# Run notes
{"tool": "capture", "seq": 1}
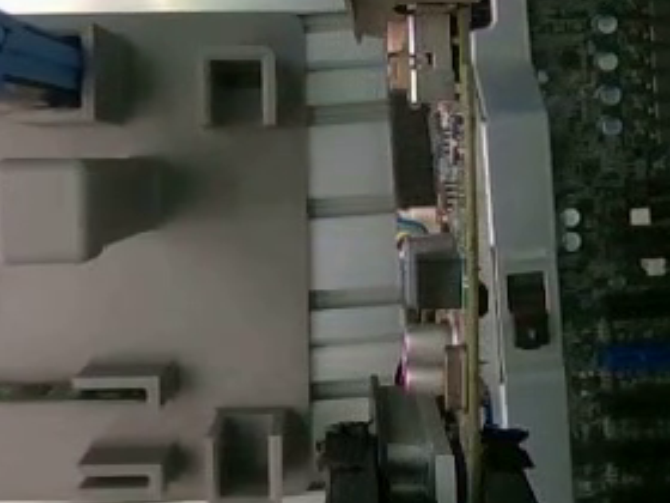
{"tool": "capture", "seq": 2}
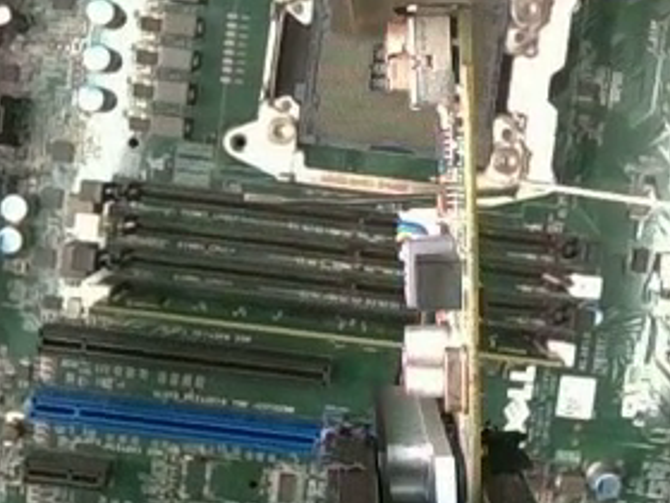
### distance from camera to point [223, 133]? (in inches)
Roughly 11.4 inches

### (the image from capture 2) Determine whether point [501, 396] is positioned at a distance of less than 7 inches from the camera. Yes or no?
No

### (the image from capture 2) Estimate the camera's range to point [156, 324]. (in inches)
Roughly 11.6 inches

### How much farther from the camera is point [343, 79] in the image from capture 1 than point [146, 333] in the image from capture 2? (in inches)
4.1 inches

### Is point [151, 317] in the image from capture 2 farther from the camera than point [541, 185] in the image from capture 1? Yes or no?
Yes

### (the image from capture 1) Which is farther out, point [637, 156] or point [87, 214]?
Point [637, 156]

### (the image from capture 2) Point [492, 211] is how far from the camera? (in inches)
Roughly 11.5 inches

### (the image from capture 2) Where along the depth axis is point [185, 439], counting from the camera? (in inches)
Roughly 11.9 inches

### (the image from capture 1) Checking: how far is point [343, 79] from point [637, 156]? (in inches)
Roughly 5.0 inches

